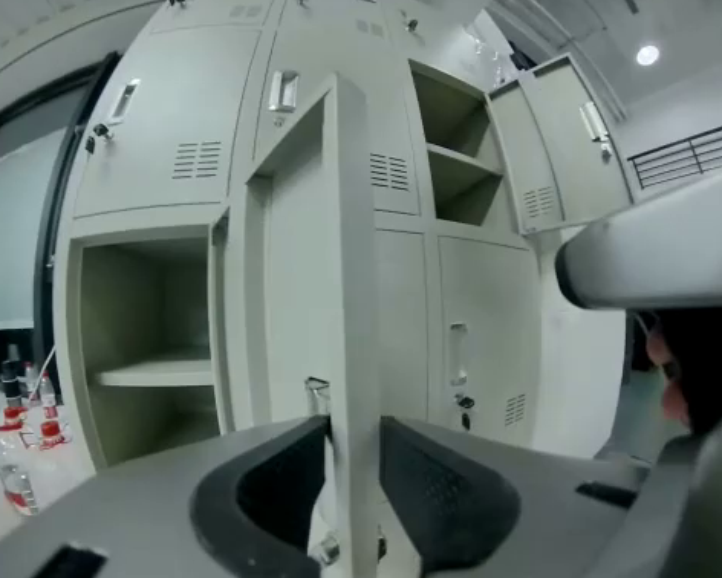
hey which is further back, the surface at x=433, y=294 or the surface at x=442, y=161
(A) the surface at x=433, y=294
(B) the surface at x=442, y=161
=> (B)
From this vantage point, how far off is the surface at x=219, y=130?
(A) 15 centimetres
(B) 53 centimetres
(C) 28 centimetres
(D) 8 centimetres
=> (C)
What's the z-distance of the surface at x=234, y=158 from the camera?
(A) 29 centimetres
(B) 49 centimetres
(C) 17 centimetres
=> (A)
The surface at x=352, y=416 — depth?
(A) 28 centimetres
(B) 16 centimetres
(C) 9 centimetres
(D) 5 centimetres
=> (C)
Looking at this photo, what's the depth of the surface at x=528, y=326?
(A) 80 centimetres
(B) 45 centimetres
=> (B)
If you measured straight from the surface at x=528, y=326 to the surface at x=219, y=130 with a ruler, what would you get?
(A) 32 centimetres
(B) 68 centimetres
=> (B)
